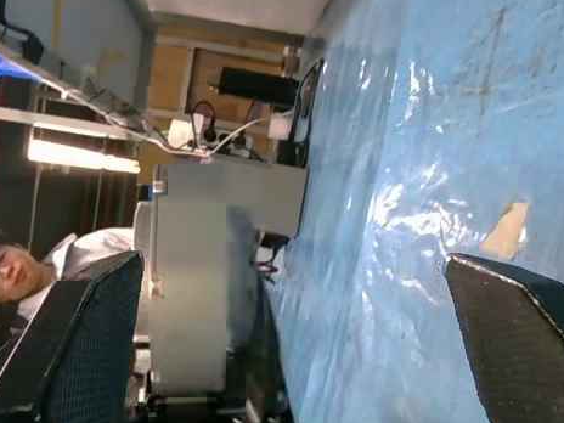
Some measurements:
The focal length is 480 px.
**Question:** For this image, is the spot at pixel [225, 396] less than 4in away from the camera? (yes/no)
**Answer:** no

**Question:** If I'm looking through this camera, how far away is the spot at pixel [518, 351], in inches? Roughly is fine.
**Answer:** 3in

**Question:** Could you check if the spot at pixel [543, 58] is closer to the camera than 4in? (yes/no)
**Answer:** no

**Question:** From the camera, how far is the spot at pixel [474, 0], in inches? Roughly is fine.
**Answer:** 11in

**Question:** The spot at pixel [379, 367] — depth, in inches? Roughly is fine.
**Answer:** 13in

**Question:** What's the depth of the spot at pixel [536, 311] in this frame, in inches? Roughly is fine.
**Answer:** 3in

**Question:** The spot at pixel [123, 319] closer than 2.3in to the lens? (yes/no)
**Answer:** no

